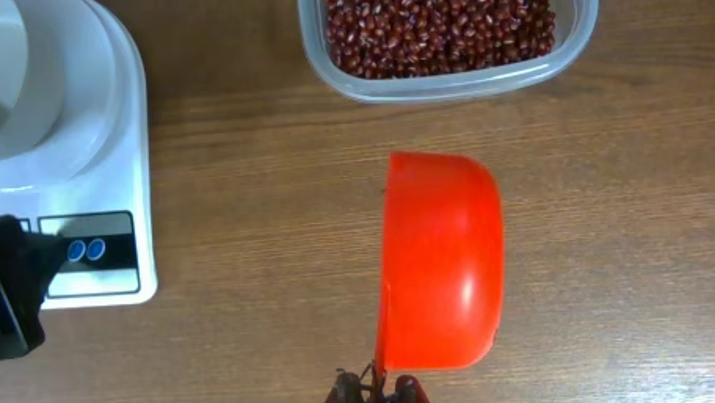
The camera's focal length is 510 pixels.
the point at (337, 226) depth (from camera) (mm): 347
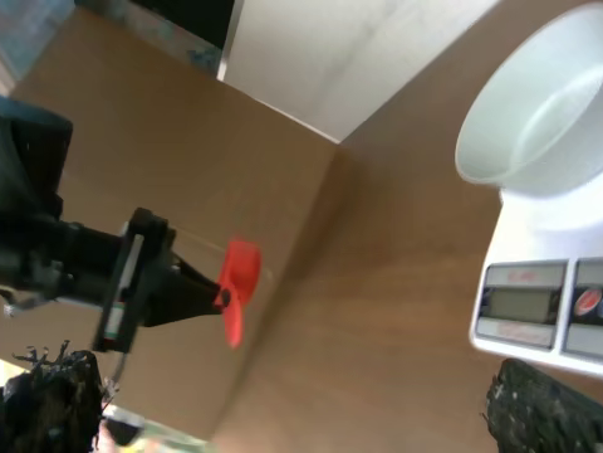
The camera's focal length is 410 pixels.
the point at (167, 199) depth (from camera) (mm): 982
